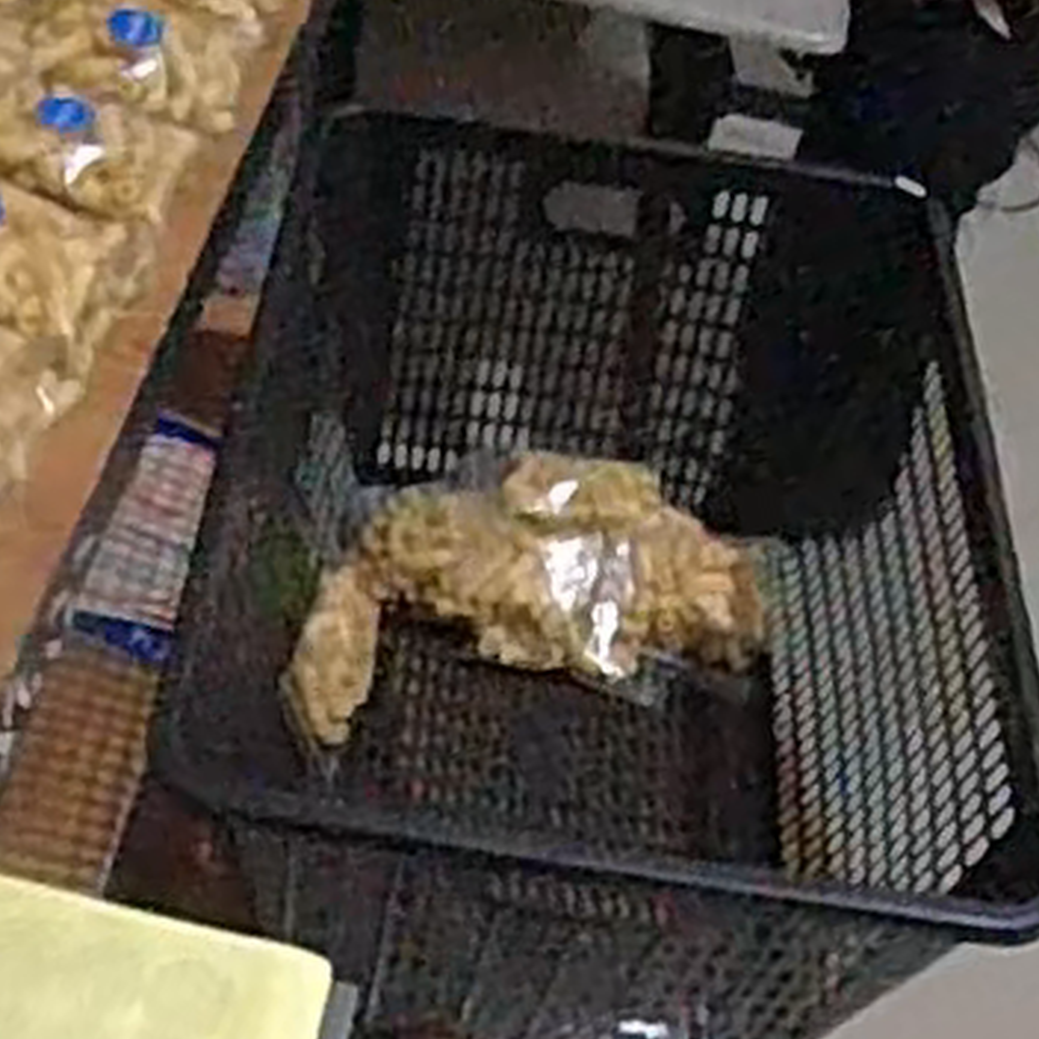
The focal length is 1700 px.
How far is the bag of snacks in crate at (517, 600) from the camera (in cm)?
119.7
